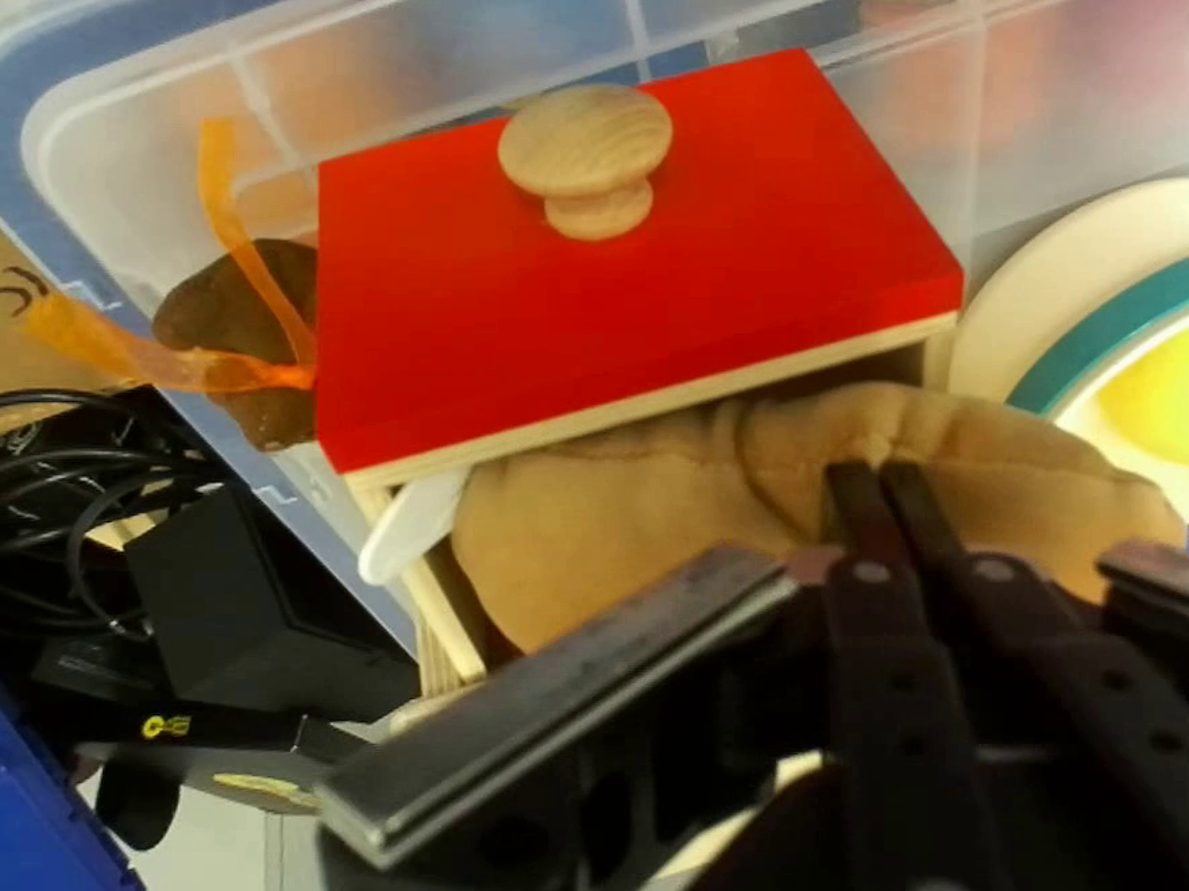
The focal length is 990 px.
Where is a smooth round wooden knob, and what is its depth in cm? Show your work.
Pixel: (582, 149)
Edge pixels: (557, 230), (601, 86)
Size in pixels = √((601 − 557)² + (230 − 86)²) = 151 px
Real size ≈ 2.8 cm
Distance = focal length × real size ÷ size in pixels = 990 × 2.8 ÷ 151 = 18.4 cm
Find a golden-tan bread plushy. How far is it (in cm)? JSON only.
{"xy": [587, 513], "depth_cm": 17.1}
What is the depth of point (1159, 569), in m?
0.122
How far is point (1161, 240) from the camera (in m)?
0.292
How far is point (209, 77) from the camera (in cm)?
20.7
